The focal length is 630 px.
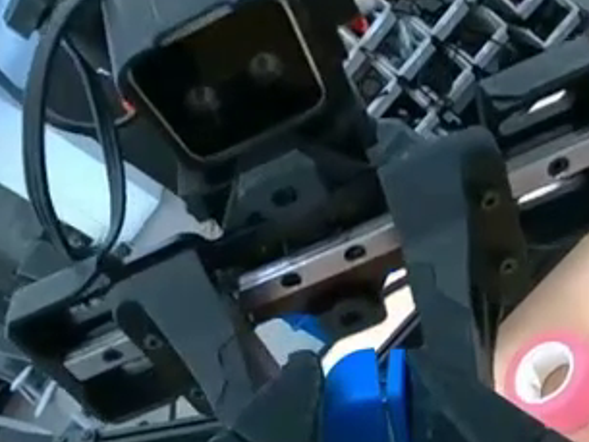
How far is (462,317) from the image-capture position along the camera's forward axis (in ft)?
0.441

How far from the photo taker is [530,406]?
0.378 m

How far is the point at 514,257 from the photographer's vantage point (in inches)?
6.74

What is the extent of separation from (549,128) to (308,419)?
0.135m

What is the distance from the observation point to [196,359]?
155 millimetres

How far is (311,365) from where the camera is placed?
0.315ft

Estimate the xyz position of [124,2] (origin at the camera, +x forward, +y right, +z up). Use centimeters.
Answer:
(16.4, -4.3, 5.5)

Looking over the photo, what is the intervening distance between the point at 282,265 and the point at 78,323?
0.067m

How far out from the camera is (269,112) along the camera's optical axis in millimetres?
181

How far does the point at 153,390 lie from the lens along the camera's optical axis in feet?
0.680

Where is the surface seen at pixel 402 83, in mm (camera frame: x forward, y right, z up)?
(1989, 338, 424)

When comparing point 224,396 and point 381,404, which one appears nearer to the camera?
point 381,404

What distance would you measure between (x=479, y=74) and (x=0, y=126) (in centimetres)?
369.9

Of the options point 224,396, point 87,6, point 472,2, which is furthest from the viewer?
point 472,2

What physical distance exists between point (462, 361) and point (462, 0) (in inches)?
79.52

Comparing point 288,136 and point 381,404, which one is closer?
point 381,404

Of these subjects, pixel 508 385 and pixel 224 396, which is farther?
pixel 508 385

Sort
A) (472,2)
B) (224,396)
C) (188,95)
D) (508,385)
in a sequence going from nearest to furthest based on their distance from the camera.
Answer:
(224,396)
(188,95)
(508,385)
(472,2)

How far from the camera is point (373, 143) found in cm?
18.7

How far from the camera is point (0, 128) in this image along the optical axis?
454.6 cm

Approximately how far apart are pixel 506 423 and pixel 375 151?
4.70 inches

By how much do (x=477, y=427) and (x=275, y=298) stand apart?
0.118m

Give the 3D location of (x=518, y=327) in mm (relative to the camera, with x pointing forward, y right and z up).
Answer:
(462, 168, -80)
